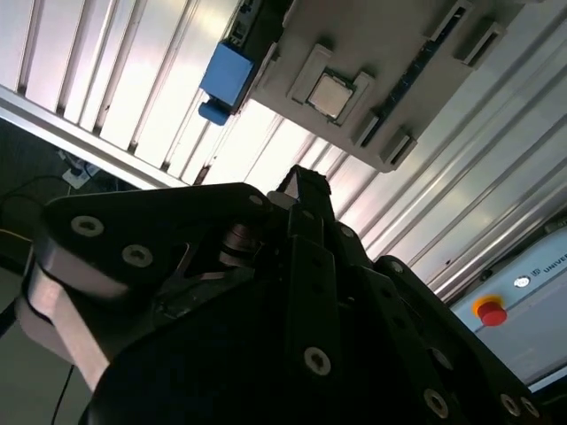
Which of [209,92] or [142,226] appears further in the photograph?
[209,92]

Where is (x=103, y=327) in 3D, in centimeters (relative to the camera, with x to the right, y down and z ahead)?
(-3.6, 2.4, 7.1)

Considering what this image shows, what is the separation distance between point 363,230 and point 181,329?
1.247ft

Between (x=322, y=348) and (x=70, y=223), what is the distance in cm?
5.9

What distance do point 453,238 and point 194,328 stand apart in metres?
0.42

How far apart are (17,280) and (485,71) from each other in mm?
1930

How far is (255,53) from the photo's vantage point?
184 mm

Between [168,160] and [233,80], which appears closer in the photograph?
[233,80]

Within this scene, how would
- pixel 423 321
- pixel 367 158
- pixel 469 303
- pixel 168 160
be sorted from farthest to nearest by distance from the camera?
pixel 469 303 → pixel 168 160 → pixel 367 158 → pixel 423 321

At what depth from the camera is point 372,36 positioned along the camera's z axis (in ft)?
1.01

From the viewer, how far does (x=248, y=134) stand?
37.1 cm

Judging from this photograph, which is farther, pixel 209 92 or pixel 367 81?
pixel 367 81

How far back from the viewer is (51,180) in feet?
4.41

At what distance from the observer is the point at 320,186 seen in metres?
0.15

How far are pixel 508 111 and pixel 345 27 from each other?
183 mm

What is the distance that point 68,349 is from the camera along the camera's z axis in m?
0.07

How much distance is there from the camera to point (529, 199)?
1.288 ft

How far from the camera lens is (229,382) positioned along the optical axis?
61 mm

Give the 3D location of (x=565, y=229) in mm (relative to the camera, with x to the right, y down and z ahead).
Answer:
(306, 20, 374)

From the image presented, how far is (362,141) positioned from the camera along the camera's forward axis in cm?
33.7

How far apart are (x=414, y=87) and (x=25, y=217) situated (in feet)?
5.42

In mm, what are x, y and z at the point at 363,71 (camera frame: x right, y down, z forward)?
(76, -129, 324)

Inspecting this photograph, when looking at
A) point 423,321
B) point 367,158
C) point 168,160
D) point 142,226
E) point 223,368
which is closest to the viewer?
point 223,368
